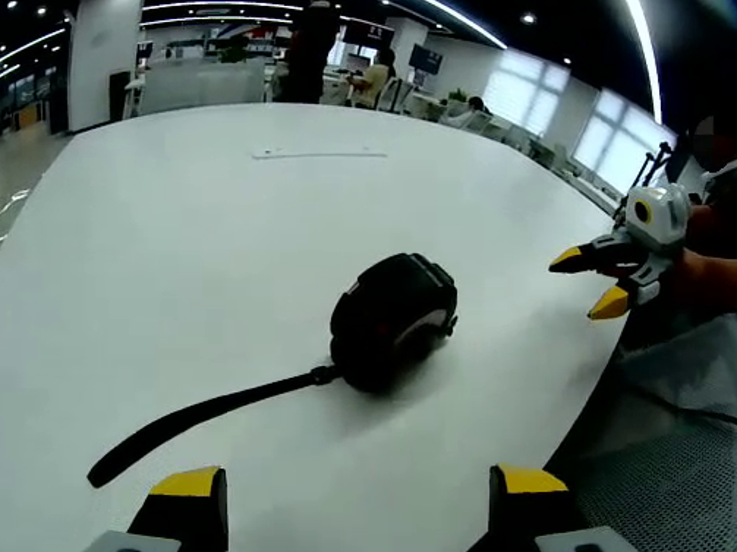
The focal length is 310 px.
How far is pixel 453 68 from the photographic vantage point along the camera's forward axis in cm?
531.1

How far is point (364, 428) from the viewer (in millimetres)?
184

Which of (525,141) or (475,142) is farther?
(525,141)

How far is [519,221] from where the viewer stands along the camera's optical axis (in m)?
0.55

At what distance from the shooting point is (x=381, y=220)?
39.7cm

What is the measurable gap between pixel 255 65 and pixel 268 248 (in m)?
1.12

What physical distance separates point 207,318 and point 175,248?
0.11 metres

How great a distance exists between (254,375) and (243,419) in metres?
0.03

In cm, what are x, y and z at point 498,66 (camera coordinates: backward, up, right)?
(-462.4, 416.8, 244.9)

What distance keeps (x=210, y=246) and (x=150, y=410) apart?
176 millimetres

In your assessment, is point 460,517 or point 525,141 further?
point 525,141

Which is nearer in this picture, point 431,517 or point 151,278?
point 431,517

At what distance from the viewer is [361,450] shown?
171 mm

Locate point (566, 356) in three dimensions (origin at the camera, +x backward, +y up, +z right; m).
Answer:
(-0.286, -0.082, 0.221)

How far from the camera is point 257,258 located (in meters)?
0.29

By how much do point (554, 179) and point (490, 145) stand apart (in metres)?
0.34

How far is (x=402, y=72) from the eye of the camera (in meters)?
4.98

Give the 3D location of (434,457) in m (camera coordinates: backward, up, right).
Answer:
(-0.176, -0.119, 0.044)

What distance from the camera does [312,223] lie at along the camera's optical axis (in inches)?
13.89

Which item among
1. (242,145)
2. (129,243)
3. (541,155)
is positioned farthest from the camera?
(541,155)

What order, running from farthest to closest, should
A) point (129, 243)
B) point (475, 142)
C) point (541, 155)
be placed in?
1. point (541, 155)
2. point (475, 142)
3. point (129, 243)

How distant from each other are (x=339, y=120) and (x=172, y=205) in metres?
0.64

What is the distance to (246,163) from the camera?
0.46 meters
